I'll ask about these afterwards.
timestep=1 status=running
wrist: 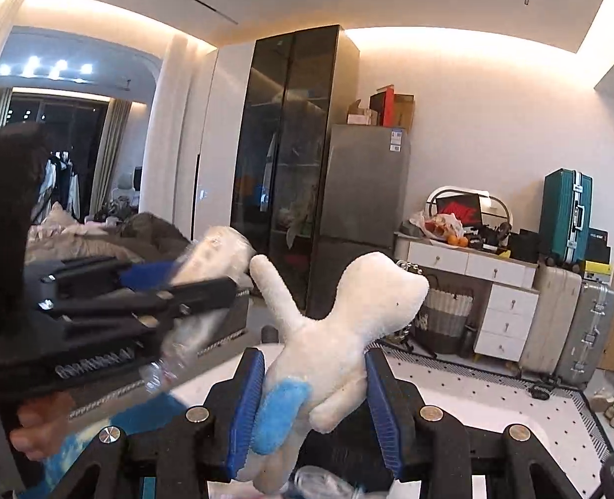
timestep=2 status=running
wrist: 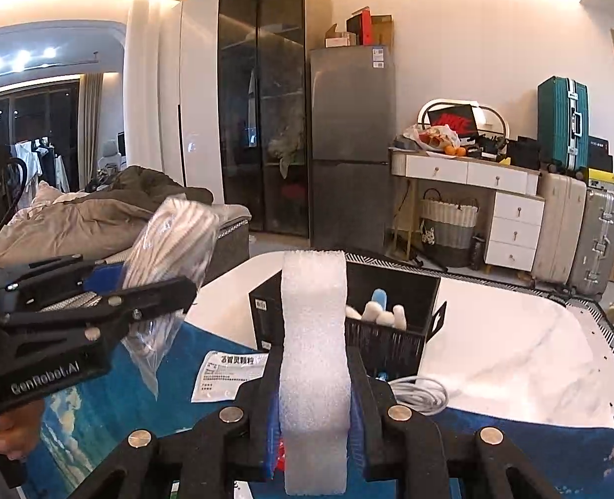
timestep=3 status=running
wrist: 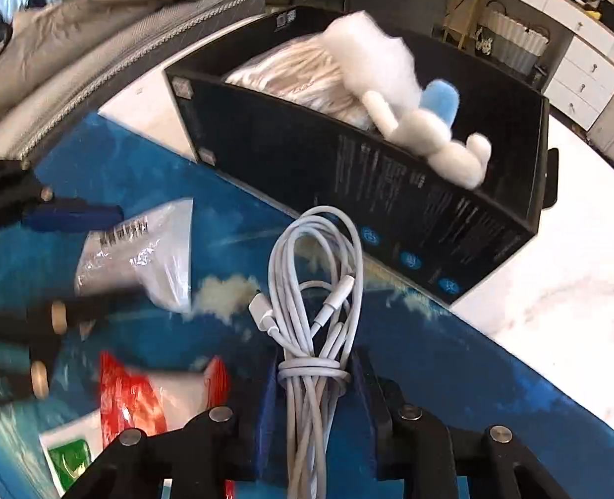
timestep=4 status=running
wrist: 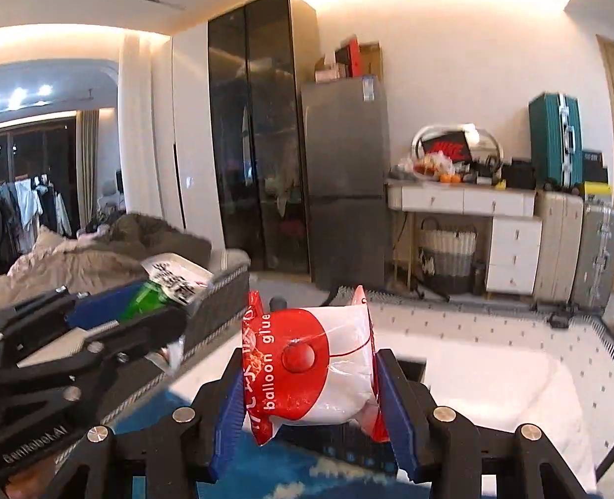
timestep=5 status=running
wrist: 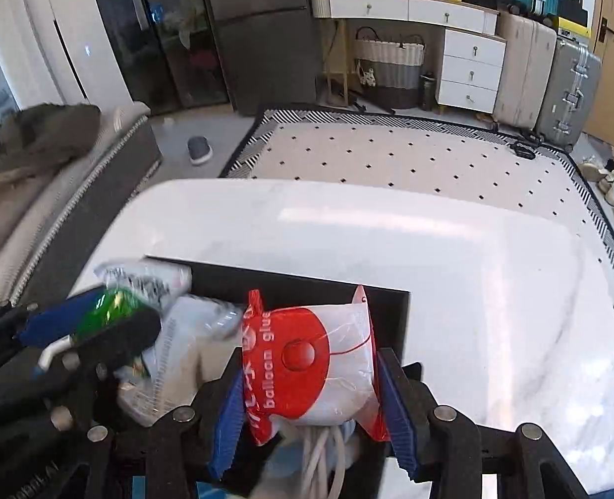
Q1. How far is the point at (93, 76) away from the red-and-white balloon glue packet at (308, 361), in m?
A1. 2.3 m.

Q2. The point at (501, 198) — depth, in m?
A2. 1.1 m.

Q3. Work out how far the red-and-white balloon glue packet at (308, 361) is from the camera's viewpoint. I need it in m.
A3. 0.1 m.

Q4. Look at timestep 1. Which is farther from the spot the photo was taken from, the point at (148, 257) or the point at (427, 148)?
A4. The point at (427, 148).

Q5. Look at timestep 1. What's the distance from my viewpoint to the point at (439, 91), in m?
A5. 1.9 m.

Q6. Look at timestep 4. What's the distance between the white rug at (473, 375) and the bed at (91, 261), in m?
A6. 1.2 m.

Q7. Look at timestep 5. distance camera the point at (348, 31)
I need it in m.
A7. 1.4 m.

